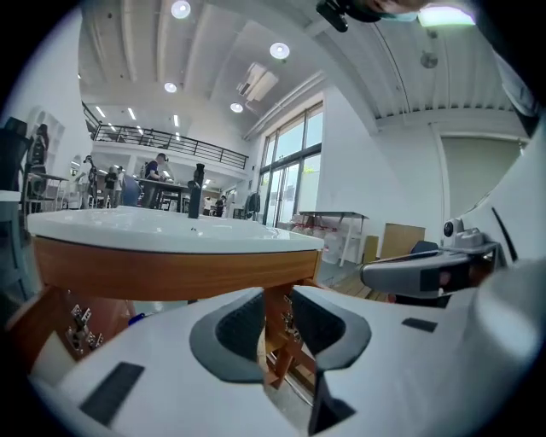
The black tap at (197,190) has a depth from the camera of 0.41 m.
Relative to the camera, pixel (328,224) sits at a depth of 2.43 m.
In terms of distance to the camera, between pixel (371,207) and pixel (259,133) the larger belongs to pixel (259,133).
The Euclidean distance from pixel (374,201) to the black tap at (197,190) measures 2.36 m.
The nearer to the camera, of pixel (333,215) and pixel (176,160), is pixel (333,215).
